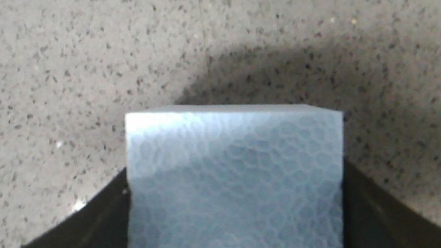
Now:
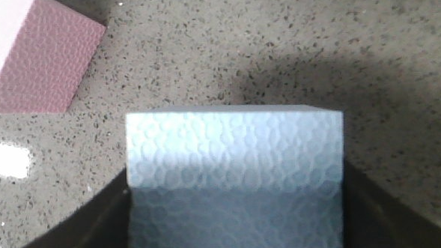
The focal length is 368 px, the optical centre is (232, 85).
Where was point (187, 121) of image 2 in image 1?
moved
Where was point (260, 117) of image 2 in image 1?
moved
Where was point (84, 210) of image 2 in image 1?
on the gripper
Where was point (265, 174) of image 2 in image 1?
moved
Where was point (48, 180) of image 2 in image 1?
out of view
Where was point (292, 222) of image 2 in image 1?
moved
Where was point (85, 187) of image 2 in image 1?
out of view
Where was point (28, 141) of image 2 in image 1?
out of view
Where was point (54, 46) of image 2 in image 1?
out of view
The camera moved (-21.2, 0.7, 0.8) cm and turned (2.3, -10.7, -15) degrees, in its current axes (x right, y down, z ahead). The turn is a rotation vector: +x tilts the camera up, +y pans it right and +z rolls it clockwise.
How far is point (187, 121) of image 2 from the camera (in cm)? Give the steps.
Same point in image 1: it moved, so can't triangulate
Depth by eye ≈ 10.0 cm
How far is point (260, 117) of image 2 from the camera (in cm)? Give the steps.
Same point in image 1: it moved, so can't triangulate
Depth by eye ≈ 9.9 cm
